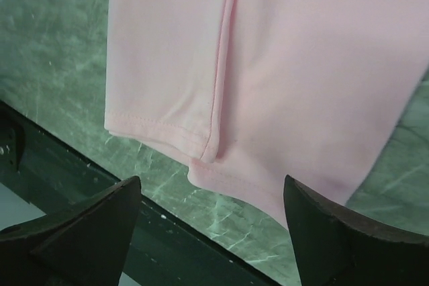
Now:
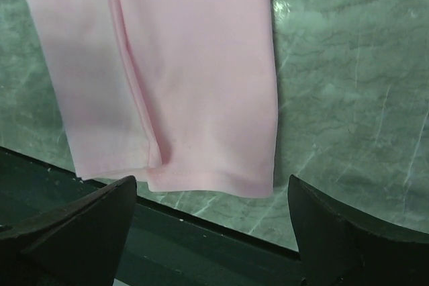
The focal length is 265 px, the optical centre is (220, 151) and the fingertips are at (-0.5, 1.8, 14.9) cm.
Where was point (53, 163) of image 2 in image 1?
[94, 160]
